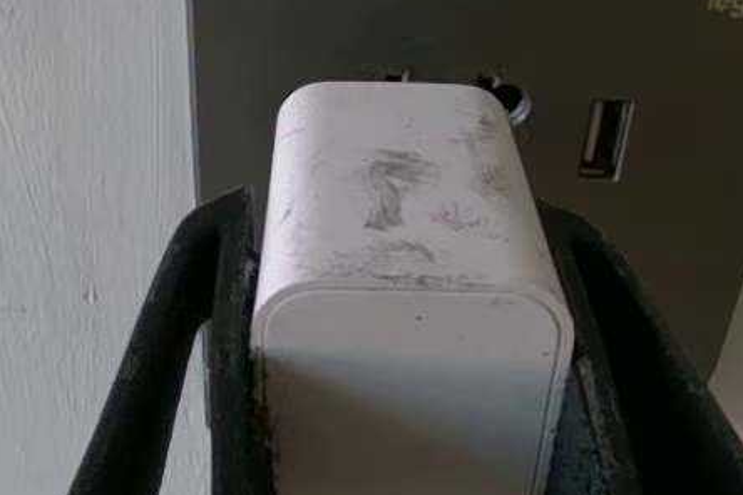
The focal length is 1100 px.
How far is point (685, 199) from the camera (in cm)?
16.6
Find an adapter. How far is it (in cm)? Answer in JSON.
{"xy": [412, 367], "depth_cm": 9.7}
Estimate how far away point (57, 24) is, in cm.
16.3
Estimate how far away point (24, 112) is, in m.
0.172
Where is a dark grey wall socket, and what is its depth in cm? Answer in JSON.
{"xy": [696, 96], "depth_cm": 15.6}
